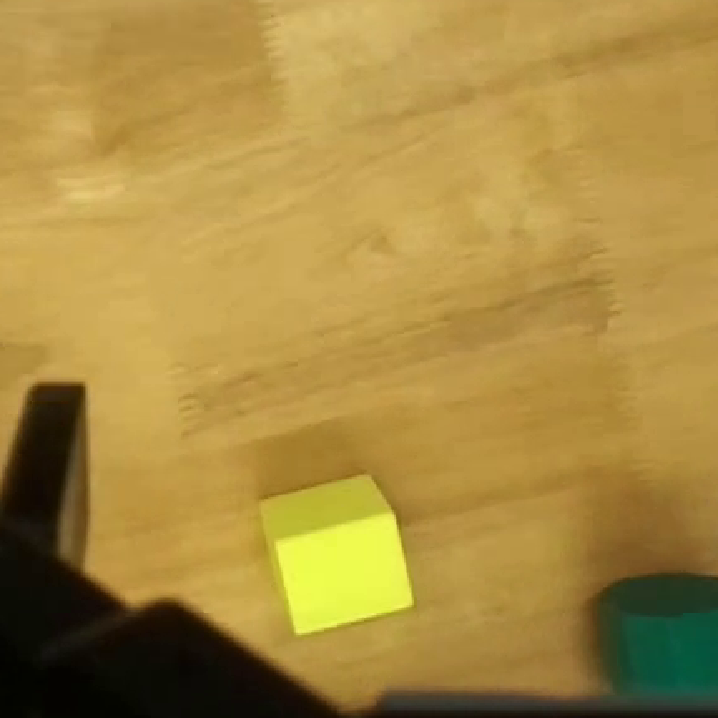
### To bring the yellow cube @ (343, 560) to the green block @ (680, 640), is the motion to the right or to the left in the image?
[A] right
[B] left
A

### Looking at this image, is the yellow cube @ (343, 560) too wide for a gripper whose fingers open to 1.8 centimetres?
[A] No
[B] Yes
B

